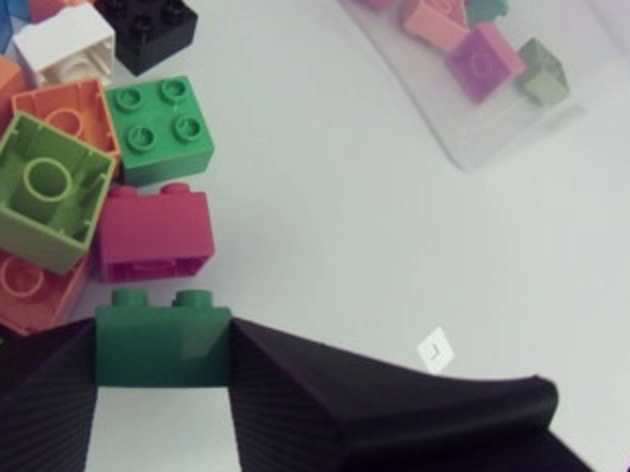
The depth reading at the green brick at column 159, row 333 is 92 millimetres.
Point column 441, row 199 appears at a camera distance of 207 millimetres.
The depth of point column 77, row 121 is 128 millimetres.
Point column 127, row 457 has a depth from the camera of 125 millimetres.
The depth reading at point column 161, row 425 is 133 millimetres.
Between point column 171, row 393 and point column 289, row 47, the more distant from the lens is point column 289, row 47.
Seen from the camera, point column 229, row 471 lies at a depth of 137 millimetres.
